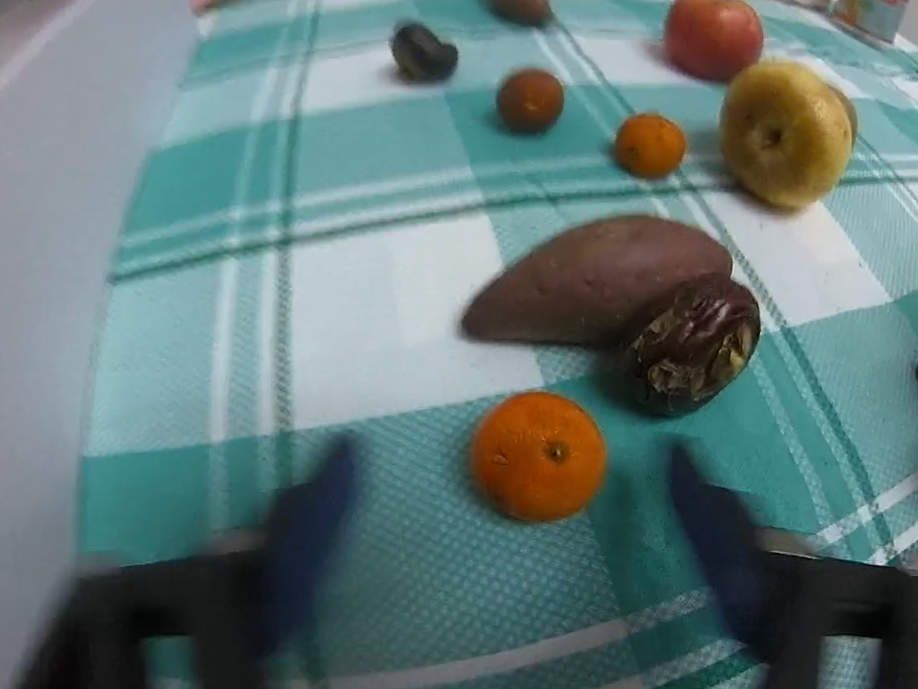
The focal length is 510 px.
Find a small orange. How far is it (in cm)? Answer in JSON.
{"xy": [537, 456], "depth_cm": 11.4}
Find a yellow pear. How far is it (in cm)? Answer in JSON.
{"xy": [786, 144], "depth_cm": 18.4}
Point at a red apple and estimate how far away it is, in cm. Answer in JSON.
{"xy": [711, 25], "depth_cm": 25.8}
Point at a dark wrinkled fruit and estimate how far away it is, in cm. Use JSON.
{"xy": [691, 356], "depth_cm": 12.6}
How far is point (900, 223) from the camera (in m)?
0.22
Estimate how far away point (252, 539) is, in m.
0.07
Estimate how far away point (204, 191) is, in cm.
20.0
